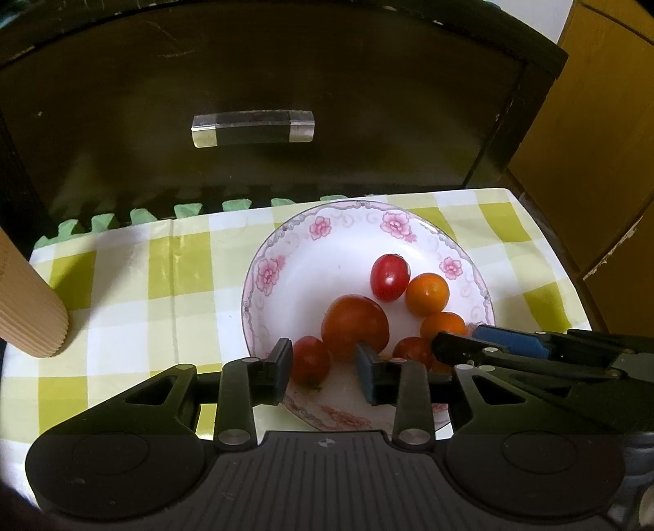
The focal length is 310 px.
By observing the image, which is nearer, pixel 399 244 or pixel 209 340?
pixel 209 340

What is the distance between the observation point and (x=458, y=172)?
0.296 m

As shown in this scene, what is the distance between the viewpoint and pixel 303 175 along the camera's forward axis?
0.268 metres

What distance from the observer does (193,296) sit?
221 mm

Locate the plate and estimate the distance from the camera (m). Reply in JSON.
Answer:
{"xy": [262, 302], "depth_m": 0.204}

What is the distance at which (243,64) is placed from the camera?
0.168 metres

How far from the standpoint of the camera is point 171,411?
0.215ft

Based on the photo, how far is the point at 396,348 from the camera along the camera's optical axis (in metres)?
0.202

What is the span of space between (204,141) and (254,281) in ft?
0.365

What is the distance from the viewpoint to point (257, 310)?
197mm

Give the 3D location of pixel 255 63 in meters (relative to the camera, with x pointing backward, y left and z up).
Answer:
(-0.170, 0.049, 0.148)

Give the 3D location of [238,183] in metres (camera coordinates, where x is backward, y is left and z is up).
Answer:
(-0.260, 0.079, 0.084)

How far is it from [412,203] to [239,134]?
18.4cm

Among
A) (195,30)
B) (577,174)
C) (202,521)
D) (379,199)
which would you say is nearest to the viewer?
(202,521)

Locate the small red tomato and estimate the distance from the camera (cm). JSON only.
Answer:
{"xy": [311, 360], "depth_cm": 17.8}

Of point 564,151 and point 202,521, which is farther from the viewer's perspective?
point 564,151

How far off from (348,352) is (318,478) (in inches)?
5.44

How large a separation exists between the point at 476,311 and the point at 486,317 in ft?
0.035

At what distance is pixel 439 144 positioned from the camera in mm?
261
